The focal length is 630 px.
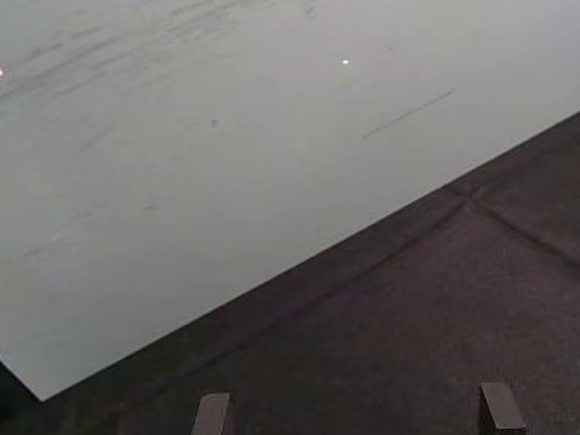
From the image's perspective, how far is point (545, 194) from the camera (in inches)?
18.00

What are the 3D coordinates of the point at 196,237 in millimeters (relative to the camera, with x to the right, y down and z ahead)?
(-99, 20, 687)

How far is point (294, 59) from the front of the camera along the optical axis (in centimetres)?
64.3

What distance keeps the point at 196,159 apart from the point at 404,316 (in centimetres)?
32.7

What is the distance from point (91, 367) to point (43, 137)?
0.254 m

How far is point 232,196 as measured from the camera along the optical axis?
2.229 feet

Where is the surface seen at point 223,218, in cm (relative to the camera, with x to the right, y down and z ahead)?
(-7.0, 0.0, 68.5)

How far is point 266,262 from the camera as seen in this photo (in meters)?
0.706

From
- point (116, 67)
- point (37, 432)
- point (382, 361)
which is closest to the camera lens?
point (382, 361)

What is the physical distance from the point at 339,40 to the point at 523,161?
238 mm

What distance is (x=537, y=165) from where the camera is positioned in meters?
0.497

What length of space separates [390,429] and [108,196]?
423 millimetres

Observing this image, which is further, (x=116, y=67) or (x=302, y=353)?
(x=116, y=67)

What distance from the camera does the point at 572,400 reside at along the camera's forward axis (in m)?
0.298

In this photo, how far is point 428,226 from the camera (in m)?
0.492

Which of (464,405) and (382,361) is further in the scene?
(382,361)

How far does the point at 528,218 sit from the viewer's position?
17.40 inches

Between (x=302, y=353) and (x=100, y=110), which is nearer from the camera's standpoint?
(x=302, y=353)

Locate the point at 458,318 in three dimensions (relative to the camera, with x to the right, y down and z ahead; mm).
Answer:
(104, 62, 388)

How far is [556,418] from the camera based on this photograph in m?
0.293

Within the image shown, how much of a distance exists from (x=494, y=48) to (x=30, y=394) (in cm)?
61.4

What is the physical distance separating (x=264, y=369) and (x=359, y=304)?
79 mm

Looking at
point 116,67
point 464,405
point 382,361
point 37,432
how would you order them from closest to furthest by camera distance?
1. point 464,405
2. point 382,361
3. point 37,432
4. point 116,67
